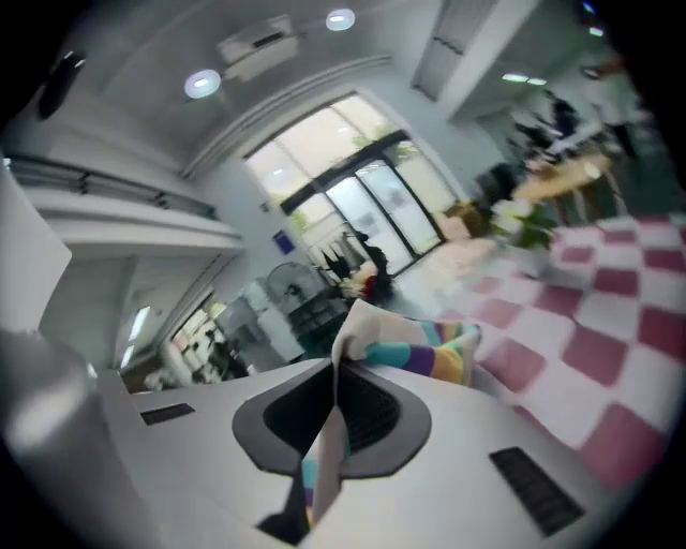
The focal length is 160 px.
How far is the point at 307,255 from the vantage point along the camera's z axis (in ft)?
9.849

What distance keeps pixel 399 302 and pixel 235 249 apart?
301.2 cm

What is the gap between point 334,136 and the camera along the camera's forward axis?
3009 mm

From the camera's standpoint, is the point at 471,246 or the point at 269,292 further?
the point at 269,292

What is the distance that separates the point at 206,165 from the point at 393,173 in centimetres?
429.6

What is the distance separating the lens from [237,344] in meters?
2.825

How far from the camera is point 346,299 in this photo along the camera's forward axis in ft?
9.341

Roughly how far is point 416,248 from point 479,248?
1410mm

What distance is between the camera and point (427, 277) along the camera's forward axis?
2.373 m

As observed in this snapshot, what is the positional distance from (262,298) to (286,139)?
3.682 meters

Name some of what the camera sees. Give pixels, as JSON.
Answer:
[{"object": "striped cloth", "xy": [413, 349]}]

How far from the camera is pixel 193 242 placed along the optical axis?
5.750ft

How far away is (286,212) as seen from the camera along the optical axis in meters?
3.193

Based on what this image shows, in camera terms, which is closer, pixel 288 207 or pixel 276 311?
pixel 276 311

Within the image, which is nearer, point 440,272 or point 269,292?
point 440,272

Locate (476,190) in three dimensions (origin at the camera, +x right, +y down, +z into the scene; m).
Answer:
(2.971, -1.918, 2.578)

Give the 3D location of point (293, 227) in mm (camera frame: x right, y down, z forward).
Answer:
(-909, -1039, 3103)

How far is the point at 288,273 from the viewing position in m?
2.818
